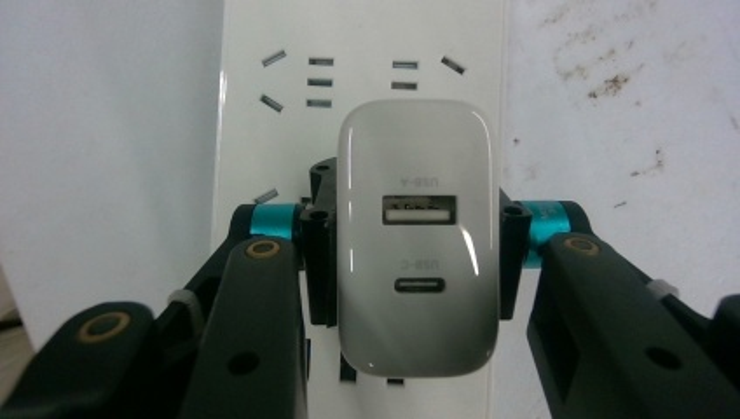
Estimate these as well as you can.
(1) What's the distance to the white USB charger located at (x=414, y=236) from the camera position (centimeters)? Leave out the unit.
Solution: 8.3
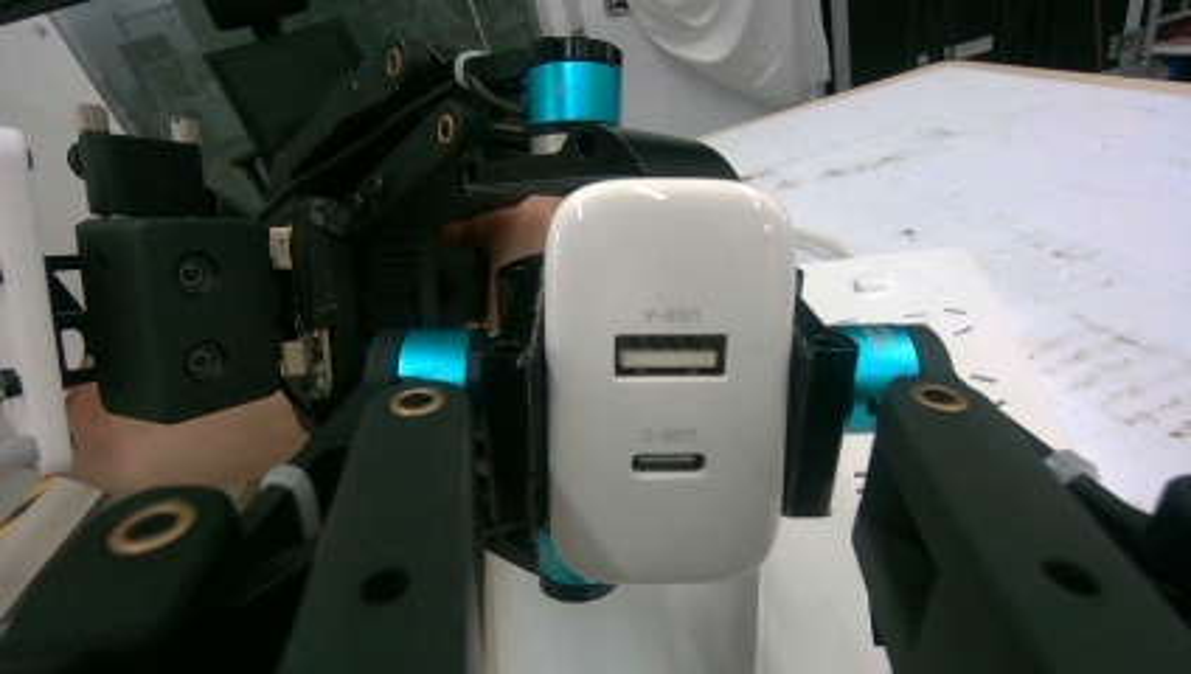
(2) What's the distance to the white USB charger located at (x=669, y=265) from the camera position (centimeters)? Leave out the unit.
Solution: 8.3
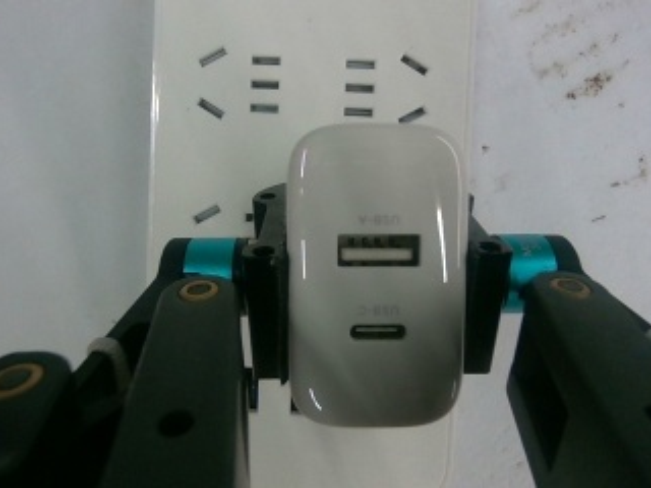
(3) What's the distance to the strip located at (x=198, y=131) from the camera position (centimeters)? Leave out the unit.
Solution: 11.9
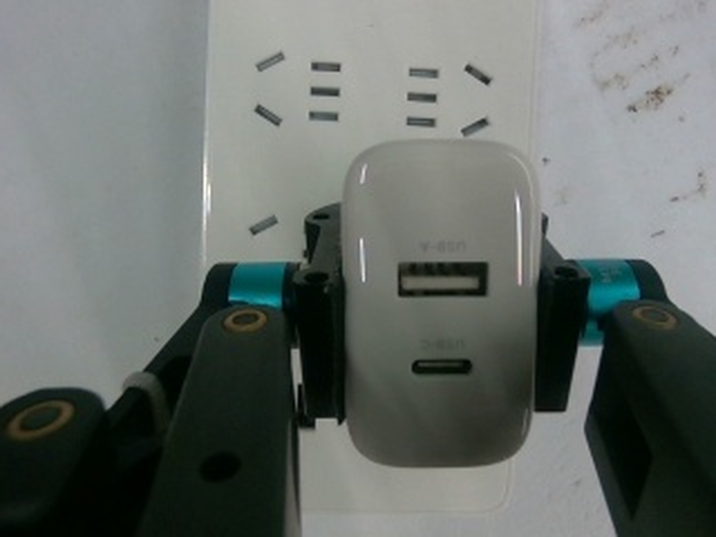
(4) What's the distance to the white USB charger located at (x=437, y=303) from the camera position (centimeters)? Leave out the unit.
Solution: 8.8
